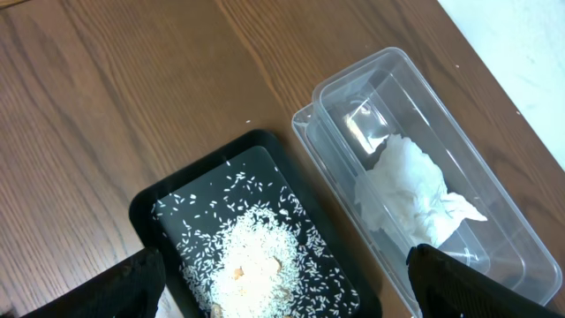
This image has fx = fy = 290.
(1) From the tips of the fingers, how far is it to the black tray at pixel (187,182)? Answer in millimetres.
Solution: 286 mm
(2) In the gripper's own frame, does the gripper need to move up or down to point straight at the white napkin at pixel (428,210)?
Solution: Down
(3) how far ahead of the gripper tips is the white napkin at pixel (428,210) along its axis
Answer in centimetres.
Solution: 23.0 cm
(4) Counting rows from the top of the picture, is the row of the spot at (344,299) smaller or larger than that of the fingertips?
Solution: Larger
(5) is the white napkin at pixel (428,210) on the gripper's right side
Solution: Yes
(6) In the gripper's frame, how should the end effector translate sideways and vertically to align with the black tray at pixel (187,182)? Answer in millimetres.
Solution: 120 mm to the left and 109 mm down
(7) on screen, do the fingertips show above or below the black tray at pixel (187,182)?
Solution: Below
